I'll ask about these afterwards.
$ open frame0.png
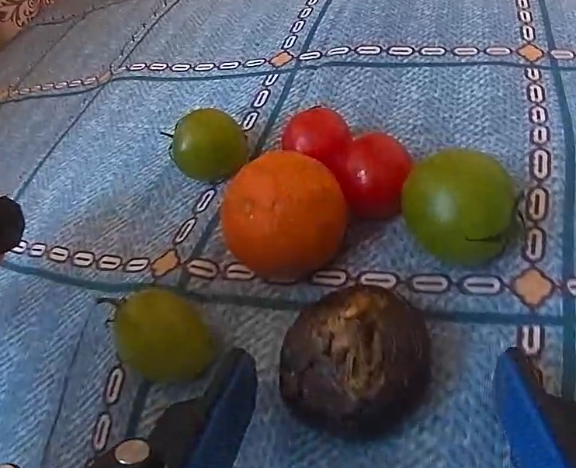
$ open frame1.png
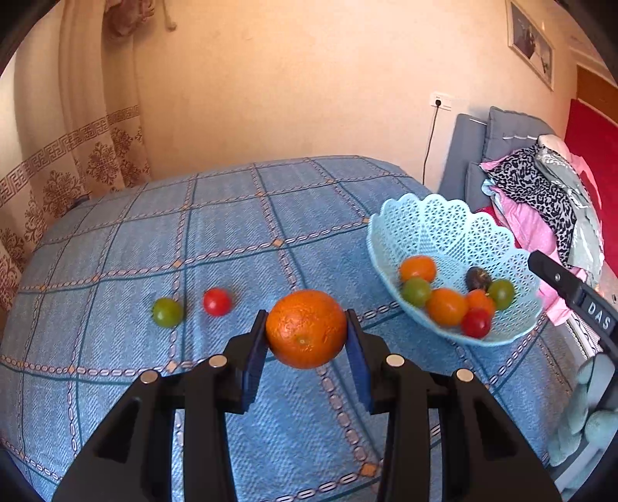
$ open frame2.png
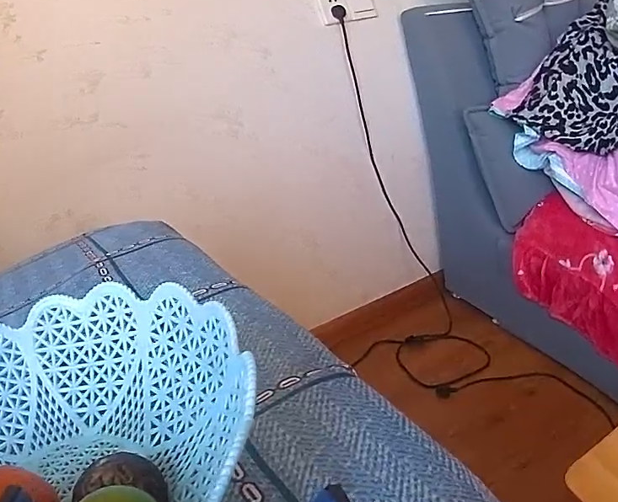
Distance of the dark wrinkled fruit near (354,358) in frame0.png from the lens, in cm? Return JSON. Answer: {"answer_cm": 10.7}
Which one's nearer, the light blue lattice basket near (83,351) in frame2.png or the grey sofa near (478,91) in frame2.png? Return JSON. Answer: {"answer": "light blue lattice basket"}
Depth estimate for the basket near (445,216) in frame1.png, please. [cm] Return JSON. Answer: {"answer_cm": 28.0}
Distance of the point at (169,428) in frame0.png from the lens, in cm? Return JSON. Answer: {"answer_cm": 8.6}
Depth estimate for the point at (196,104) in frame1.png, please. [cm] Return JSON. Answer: {"answer_cm": 77.5}
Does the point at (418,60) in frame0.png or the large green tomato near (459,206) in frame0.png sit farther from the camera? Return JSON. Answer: {"answer": "point at (418,60) in frame0.png"}
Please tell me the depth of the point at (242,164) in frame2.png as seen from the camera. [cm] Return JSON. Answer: {"answer_cm": 123.2}
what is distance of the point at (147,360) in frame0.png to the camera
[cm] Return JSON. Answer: {"answer_cm": 13.1}
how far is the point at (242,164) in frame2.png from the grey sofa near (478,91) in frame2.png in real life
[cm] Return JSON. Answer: {"answer_cm": 69.0}
